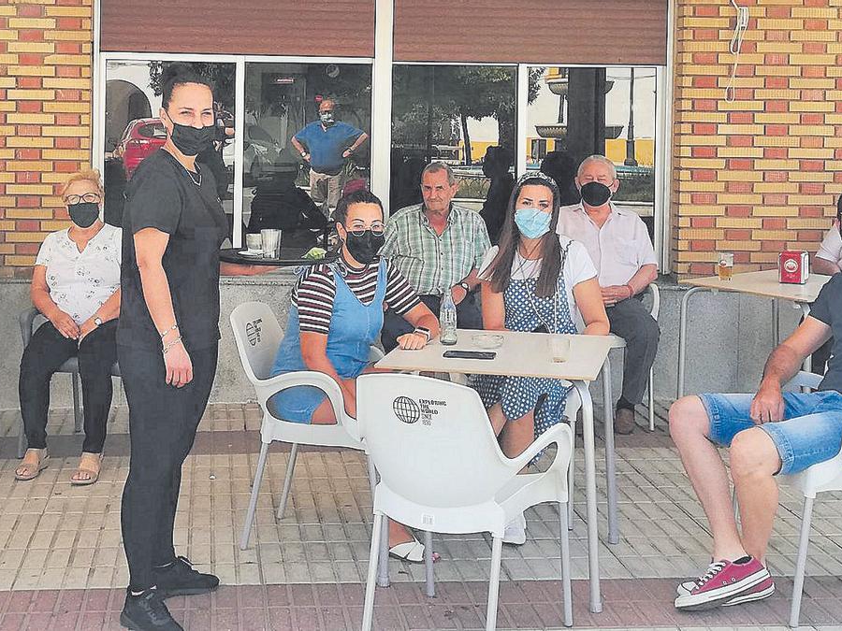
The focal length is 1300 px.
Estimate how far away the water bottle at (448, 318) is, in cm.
472.3
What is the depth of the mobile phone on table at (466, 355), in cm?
444.1
